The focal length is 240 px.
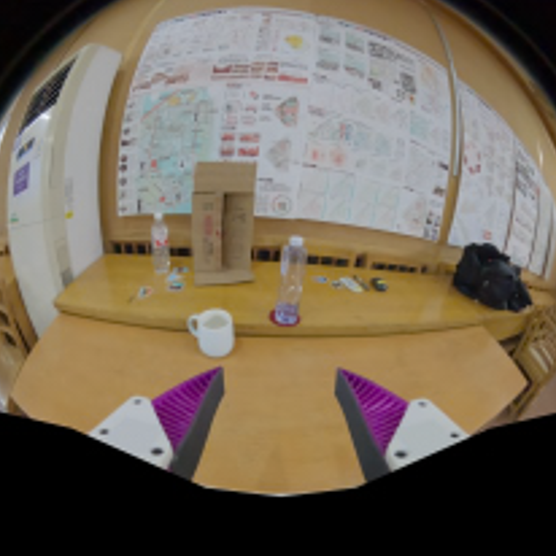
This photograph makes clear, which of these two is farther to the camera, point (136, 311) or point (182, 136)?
point (182, 136)

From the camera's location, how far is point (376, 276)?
3.372 ft

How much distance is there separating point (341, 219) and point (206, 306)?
69.8 cm

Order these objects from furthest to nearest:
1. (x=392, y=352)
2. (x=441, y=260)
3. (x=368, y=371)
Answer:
(x=441, y=260)
(x=392, y=352)
(x=368, y=371)

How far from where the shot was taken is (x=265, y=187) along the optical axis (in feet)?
3.055

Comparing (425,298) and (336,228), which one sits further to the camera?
(336,228)

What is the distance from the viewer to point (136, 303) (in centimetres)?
62.9

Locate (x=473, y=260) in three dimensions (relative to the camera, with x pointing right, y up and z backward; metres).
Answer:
(0.983, 0.095, -0.873)

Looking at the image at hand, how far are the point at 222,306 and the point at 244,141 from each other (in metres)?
0.659

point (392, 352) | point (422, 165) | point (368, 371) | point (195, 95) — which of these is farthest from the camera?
point (422, 165)

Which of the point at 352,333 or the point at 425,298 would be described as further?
the point at 425,298

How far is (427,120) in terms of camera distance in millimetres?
798

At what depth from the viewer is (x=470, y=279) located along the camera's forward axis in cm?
90.0

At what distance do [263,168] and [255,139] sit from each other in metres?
0.135

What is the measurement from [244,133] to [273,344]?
805mm

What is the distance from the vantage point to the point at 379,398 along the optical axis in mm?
107

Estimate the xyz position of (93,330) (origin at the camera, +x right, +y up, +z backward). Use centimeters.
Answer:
(-56.9, -15.8, -54.0)

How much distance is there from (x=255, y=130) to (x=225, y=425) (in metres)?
0.989

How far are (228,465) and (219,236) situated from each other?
0.695m

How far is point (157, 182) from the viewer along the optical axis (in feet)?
2.877

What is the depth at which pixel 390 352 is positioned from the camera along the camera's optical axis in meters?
0.632

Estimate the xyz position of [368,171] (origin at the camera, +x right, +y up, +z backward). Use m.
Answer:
(0.403, 0.480, -0.927)

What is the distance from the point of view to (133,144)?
776 millimetres
